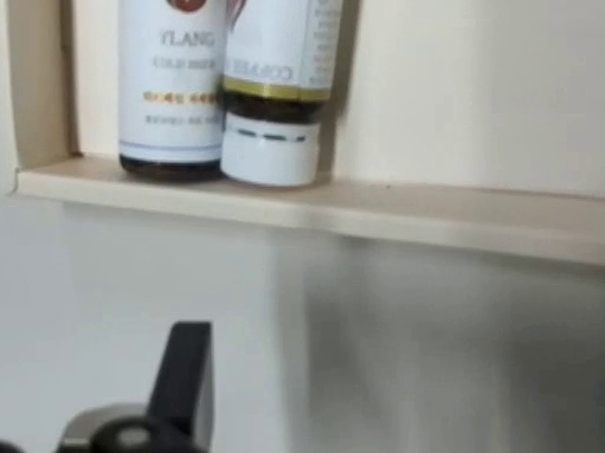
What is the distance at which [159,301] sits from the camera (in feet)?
0.744

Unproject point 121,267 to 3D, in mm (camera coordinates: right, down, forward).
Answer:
(-48, 11, 227)

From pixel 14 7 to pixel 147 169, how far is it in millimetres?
46

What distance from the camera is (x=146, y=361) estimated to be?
0.232 meters

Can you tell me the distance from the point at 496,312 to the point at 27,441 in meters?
0.136

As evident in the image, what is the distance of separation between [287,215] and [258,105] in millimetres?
26

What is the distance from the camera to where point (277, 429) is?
0.754ft

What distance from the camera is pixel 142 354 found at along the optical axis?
0.760ft

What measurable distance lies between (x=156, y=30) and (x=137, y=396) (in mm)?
102

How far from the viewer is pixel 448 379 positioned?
21.8 centimetres

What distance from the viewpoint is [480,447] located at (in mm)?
221

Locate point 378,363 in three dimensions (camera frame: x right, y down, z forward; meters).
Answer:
(0.019, 0.035, 0.220)

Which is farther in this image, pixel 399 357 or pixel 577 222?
pixel 399 357

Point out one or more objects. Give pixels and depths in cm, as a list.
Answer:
- box (542,227): 19.0 cm

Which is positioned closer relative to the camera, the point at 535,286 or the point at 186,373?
the point at 186,373

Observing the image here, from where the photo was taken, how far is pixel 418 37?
199mm

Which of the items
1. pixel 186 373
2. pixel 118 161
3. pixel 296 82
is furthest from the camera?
pixel 118 161

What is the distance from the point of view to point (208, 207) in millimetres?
197
